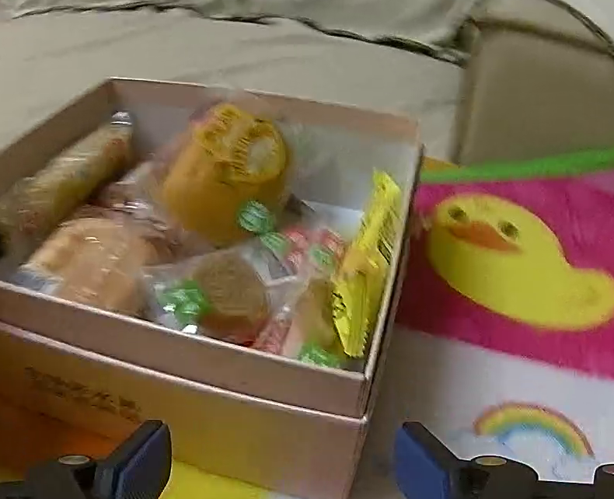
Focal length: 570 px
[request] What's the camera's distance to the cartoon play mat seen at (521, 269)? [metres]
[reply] Approx. 0.321 m
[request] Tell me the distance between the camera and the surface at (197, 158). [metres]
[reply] Approx. 0.276 m
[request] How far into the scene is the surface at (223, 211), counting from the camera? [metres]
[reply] Approx. 0.275 m
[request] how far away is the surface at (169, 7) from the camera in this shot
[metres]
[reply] Approx. 1.096 m
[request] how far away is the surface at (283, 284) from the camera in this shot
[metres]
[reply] Approx. 0.235 m
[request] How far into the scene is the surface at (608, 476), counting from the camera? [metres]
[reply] Approx. 0.081 m
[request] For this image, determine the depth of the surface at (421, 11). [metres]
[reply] Approx. 0.938 m
